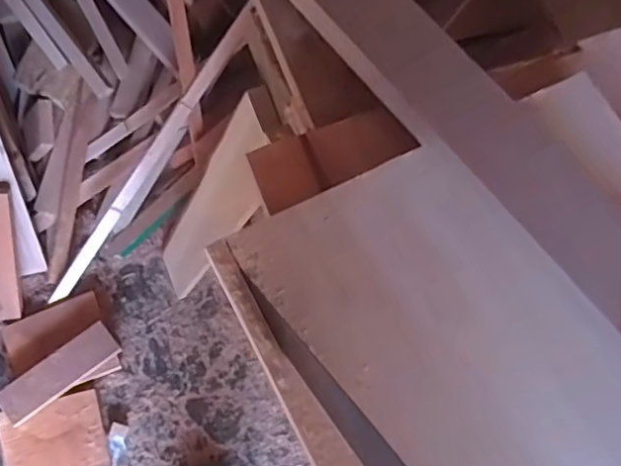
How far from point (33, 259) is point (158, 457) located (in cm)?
47.3

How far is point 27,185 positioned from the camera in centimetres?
117.5

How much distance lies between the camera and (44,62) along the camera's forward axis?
1.192 metres

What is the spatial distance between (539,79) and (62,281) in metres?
0.930

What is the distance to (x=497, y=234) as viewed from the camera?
22.69 inches

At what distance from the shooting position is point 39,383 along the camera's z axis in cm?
108.2

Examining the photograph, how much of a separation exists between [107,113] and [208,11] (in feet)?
0.965

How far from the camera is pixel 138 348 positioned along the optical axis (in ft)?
3.978

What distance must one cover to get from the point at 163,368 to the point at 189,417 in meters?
0.111

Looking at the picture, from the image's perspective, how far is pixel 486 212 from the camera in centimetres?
57.8

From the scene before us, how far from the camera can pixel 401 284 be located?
1.885 feet

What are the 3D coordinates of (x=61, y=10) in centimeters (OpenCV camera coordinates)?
(-52.6, -47.1, 124.6)

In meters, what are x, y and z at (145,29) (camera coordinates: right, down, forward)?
(-0.344, -0.419, 1.249)

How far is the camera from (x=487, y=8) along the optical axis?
101.0cm

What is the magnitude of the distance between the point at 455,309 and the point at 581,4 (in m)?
0.499

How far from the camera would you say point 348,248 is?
573 millimetres

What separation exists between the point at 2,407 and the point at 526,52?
3.434ft

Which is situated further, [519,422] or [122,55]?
[122,55]

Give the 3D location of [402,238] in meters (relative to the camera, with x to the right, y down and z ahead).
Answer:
(0.078, 0.007, 0.582)

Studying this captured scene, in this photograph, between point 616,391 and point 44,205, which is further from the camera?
point 44,205
